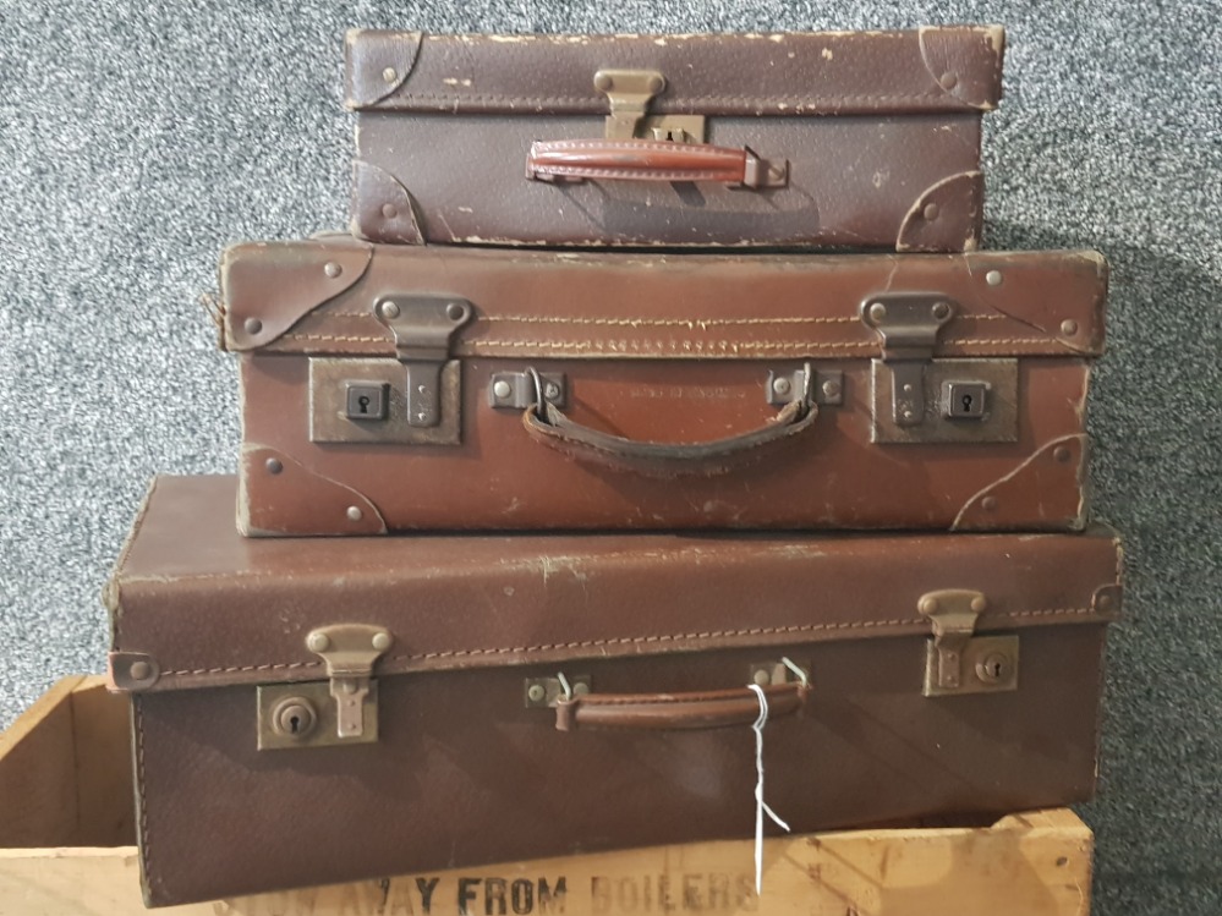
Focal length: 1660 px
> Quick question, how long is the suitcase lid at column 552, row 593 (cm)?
55.1 centimeters end to end.
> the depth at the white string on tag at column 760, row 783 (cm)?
Roughly 91.9 centimeters.
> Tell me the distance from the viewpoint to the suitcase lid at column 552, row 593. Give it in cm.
Maybe 90.1 centimeters.
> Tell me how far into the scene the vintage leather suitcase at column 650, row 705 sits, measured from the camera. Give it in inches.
The depth is 35.3 inches.
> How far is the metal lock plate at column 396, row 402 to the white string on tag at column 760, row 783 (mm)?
292 millimeters or so.
